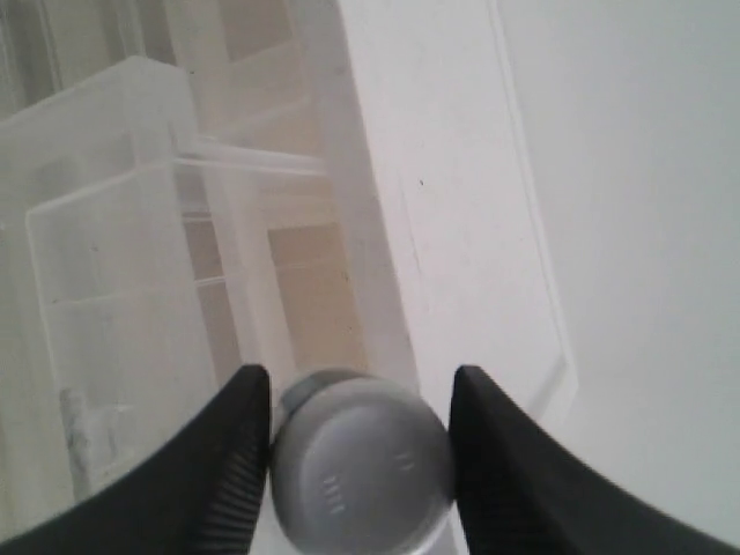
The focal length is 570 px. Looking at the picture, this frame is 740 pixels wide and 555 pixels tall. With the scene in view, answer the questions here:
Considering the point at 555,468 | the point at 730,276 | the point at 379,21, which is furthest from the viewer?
the point at 730,276

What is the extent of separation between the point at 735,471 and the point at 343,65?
38.6cm

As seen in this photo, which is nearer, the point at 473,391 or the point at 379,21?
the point at 473,391

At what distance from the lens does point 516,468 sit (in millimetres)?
79

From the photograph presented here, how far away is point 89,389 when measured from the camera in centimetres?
32.2

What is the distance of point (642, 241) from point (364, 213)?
280 millimetres

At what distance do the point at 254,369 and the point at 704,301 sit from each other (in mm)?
366

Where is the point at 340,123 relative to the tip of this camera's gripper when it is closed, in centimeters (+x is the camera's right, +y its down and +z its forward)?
(-0.9, -7.6, 7.2)

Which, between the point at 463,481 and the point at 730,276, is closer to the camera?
the point at 463,481

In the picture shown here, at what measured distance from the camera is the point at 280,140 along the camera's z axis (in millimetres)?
232

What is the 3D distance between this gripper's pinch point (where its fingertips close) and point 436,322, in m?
0.094

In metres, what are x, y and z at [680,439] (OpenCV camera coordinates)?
(0.218, 0.131, 0.402)

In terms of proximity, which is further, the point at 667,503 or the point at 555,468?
the point at 667,503

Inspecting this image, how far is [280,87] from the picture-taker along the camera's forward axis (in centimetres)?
22.8

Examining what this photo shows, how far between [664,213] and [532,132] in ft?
0.344

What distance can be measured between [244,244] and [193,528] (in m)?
0.187

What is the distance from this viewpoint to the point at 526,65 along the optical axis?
41.1cm

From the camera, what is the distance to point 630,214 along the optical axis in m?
0.396

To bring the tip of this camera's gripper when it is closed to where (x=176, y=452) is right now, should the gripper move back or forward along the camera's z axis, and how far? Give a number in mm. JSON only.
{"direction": "back", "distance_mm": 38}

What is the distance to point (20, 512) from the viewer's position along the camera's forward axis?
28.9cm

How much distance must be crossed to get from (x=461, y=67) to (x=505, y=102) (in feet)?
0.289

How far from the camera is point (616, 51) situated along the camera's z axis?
1.254 feet

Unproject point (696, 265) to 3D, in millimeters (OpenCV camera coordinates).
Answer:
(218, 8, 383)

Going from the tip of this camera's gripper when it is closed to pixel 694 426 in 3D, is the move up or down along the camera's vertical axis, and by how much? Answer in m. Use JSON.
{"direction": "down", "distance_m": 0.088}

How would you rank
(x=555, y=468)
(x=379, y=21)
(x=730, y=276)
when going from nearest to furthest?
1. (x=555, y=468)
2. (x=379, y=21)
3. (x=730, y=276)

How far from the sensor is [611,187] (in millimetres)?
399

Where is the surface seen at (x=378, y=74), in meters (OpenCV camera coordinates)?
(0.004, -0.064, 0.205)
